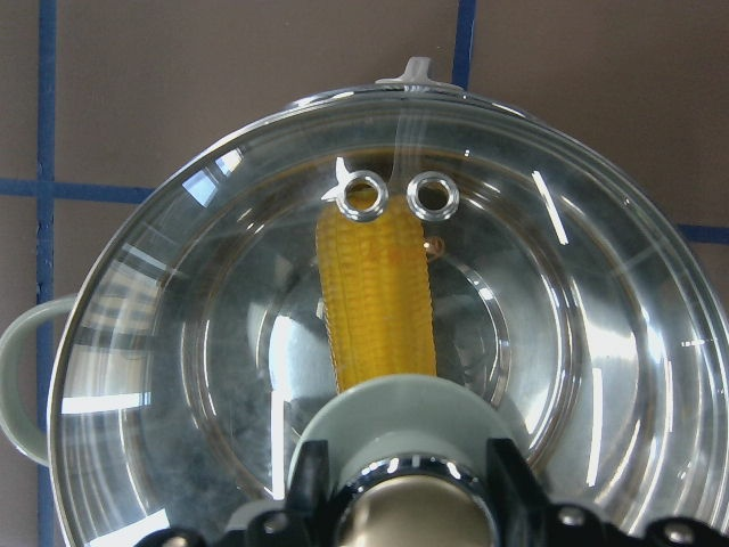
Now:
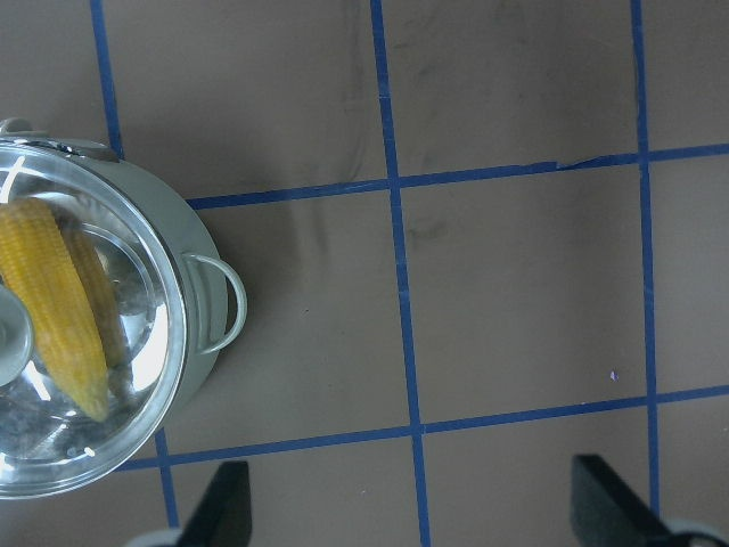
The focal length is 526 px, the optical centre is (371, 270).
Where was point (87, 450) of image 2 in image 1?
out of view
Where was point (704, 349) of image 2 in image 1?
out of view
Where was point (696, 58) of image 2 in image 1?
out of view
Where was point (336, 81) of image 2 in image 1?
out of view
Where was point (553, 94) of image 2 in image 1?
out of view
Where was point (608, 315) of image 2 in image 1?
out of view
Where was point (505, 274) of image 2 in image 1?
out of view
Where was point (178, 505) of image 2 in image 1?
out of view
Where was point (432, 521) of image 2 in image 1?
out of view
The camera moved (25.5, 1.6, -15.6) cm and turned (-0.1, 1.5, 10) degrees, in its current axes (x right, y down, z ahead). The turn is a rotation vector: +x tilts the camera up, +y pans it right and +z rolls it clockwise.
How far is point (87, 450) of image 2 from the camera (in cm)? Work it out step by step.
Match in image 1: out of view, so can't triangulate
Depth by eye ≈ 37.7 cm
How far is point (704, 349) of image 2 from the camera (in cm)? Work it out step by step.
Match in image 1: out of view, so can't triangulate
Depth by eye ≈ 52.2 cm
